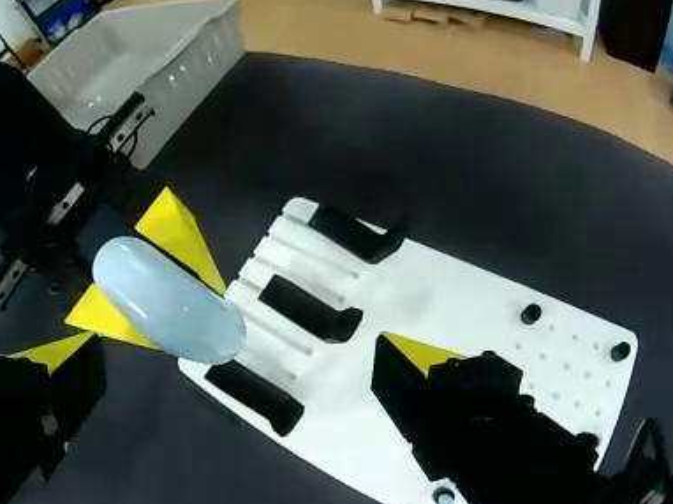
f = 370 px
The spot at pixel x=522, y=88 or the case at x=170, y=296, farther from camera?
(1) the spot at pixel x=522, y=88
(2) the case at x=170, y=296
(1)
Distance from camera: which is greater, the spot at pixel x=342, y=494 or the spot at pixel x=316, y=196?
(1) the spot at pixel x=342, y=494
(2) the spot at pixel x=316, y=196
(2)
How far away does the spot at pixel x=298, y=168 sit from the point where this was shot?
(1) 59.2cm
(2) 31.3cm
(3) 111.9cm
(4) 16.5cm
(2)
How far does the case at x=170, y=296 sit from the spot at pixel x=298, y=168?
(1) 12.0cm
(2) 23.0cm
(2)
From the camera, how far is the spot at pixel x=531, y=11?
(1) 281.4cm
(2) 131.4cm
(2)
